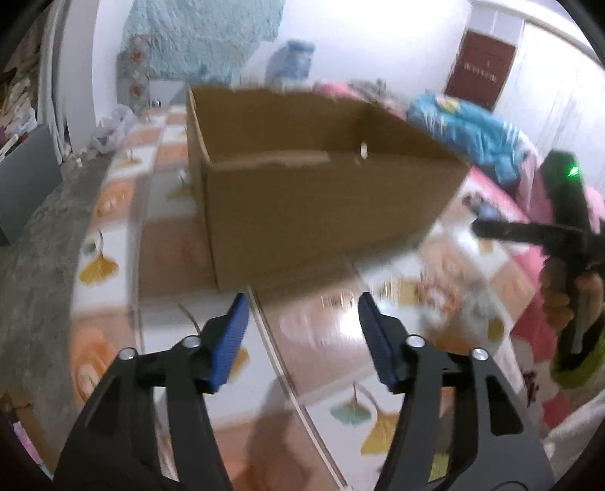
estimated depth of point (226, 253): 0.5 ft
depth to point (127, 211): 0.7 ft
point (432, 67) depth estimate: 6.4 ft
